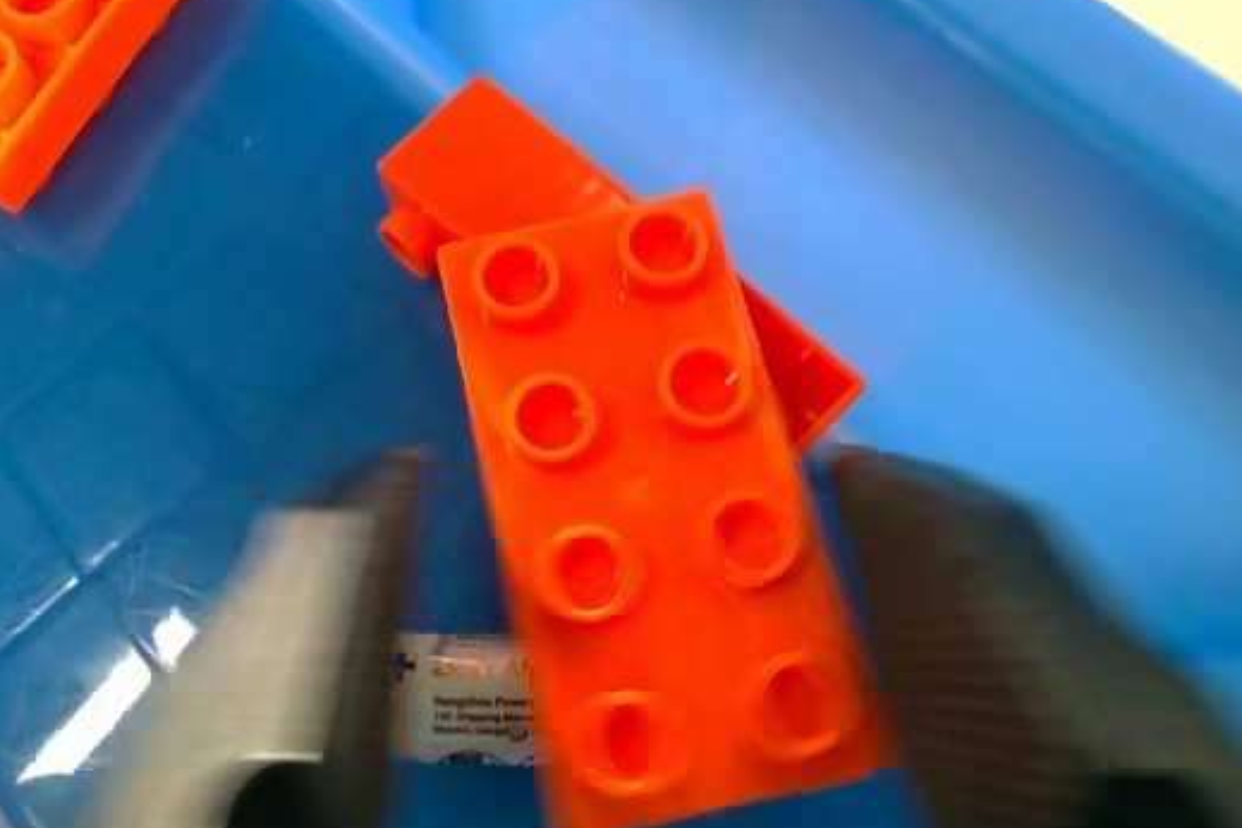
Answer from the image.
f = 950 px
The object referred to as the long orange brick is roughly 61 millimeters long.
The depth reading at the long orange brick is 93 millimeters.
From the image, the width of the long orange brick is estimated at 30 millimeters.
